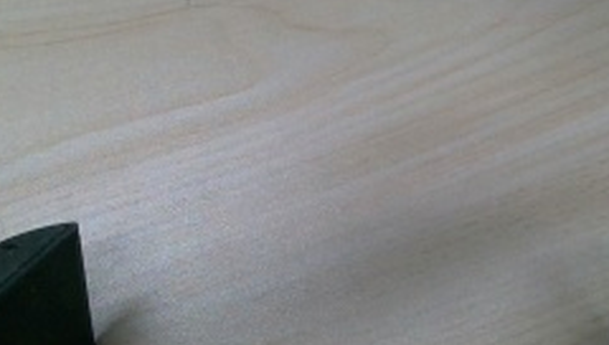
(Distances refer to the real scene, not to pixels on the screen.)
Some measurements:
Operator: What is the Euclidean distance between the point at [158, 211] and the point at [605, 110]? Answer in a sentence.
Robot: The real-world distance between the point at [158, 211] and the point at [605, 110] is approximately 0.098 meters.
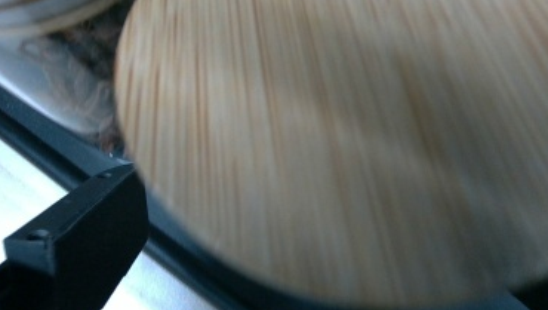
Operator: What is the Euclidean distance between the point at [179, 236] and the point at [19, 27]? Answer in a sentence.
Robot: The real-world distance between the point at [179, 236] and the point at [19, 27] is approximately 0.083 meters.
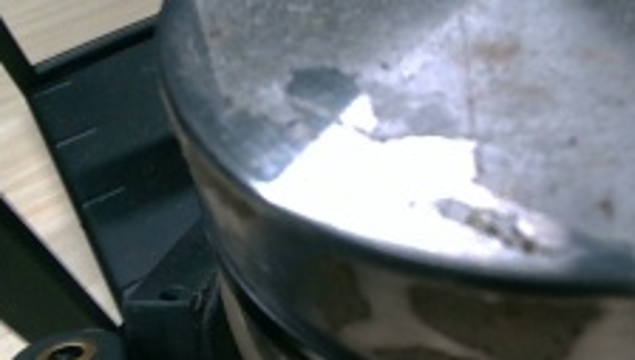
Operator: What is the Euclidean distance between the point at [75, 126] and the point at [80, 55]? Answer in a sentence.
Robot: The real-world distance between the point at [75, 126] and the point at [80, 55] is approximately 0.044 meters.
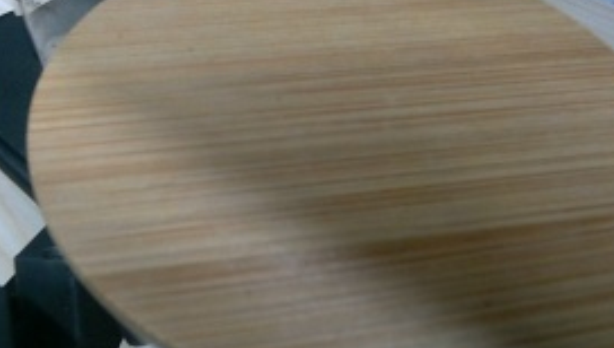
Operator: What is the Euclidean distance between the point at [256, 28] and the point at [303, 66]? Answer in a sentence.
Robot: The real-world distance between the point at [256, 28] and the point at [303, 66] is approximately 0.011 meters.
